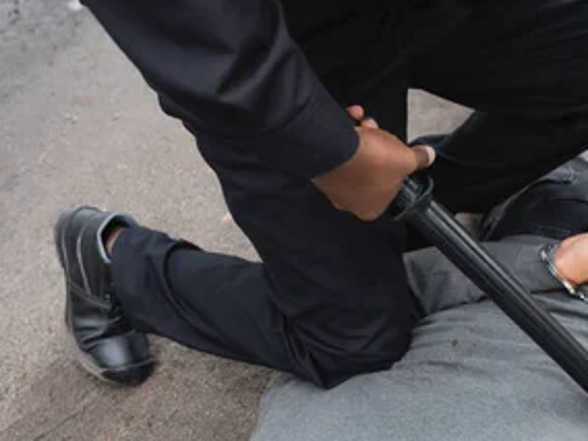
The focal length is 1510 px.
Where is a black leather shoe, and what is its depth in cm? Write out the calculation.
Position in the image: (98, 299)
Endpoints: (75, 208), (121, 384)
Span in pixels = sqrt((121 - 75)^2 + (384 - 208)^2) = 182 px
Actual span: about 24.8 cm
Distance = focal length * actual span / span in pixels = 1510 * 24.8 / 182 = 205.8 cm
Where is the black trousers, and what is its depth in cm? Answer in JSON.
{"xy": [475, 168], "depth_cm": 205.3}
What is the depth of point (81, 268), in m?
2.053
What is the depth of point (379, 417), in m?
1.717
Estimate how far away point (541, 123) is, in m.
2.001
